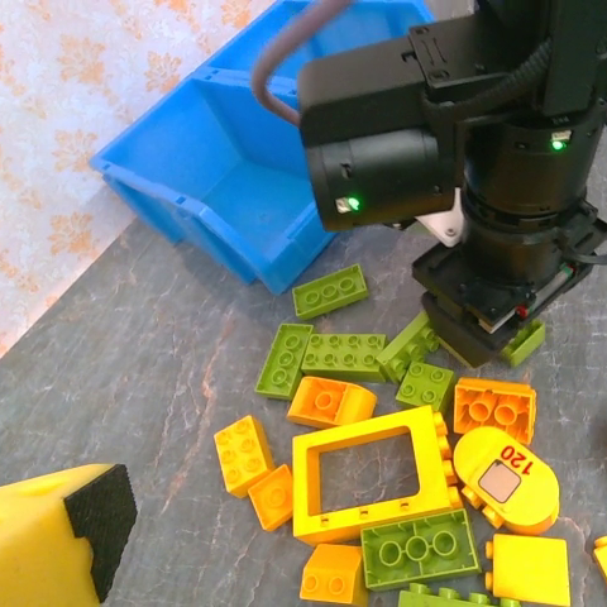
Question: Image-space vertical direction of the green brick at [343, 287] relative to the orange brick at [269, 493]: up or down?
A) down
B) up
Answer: B

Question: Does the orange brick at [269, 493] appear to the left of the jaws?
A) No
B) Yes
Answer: B

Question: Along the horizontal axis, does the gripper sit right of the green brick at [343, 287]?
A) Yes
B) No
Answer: A

